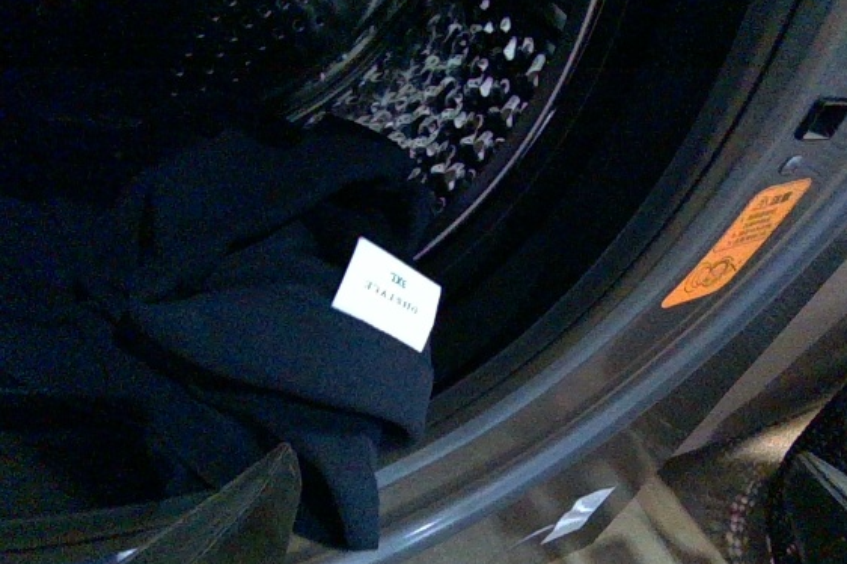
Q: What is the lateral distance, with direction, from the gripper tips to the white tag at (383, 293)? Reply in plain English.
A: Estimate: 4.4 centimetres to the left.
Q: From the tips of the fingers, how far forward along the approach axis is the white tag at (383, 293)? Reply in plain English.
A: About 11.6 centimetres, forward only.
